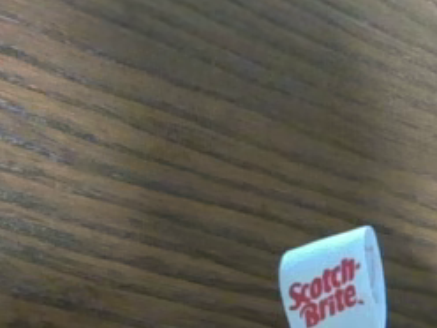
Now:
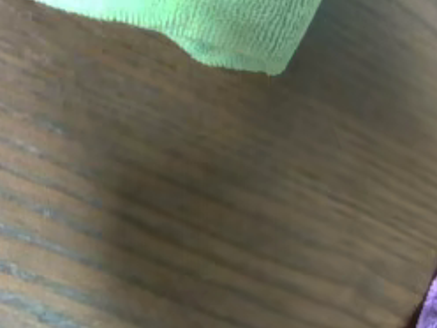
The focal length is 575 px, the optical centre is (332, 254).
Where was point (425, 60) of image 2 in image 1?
out of view
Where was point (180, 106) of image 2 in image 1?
out of view
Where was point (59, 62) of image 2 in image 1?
out of view
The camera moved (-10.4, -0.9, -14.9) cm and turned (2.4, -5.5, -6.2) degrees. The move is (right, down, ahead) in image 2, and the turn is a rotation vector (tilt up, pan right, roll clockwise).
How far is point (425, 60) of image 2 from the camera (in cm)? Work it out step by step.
Same point in image 1: out of view, so can't triangulate
Estimated depth ≈ 26.5 cm
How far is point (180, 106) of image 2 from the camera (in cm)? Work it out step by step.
Same point in image 1: out of view, so can't triangulate
Estimated depth ≈ 21.9 cm
